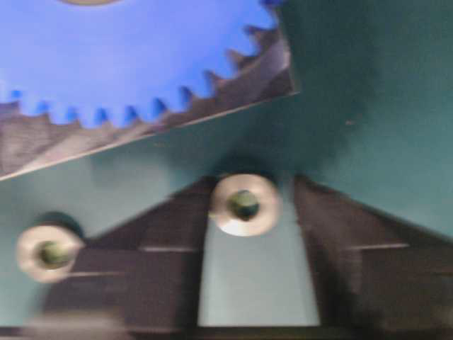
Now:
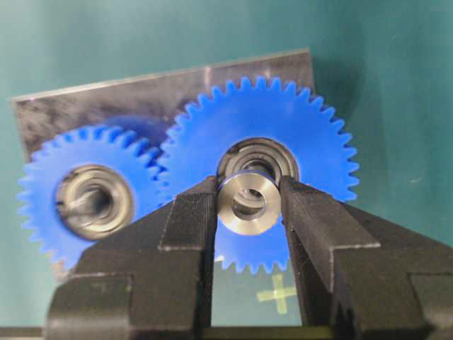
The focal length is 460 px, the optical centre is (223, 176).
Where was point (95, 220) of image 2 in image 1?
out of view
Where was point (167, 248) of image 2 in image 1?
on the gripper
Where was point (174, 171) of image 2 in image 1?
out of view
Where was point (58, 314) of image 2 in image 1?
on the gripper
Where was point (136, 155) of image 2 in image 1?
out of view
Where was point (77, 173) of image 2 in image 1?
out of view
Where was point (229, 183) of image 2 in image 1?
moved
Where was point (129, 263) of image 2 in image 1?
on the gripper
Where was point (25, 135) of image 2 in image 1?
out of view
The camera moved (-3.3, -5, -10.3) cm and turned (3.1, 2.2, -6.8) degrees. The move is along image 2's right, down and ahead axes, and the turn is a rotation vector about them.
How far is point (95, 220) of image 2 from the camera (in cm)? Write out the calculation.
Same point in image 1: out of view, so can't triangulate
Depth by eye ~ 19.4 cm
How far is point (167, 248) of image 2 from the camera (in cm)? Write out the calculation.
Same point in image 1: it moves with the camera, so can't triangulate
Depth by eye ~ 9.3 cm
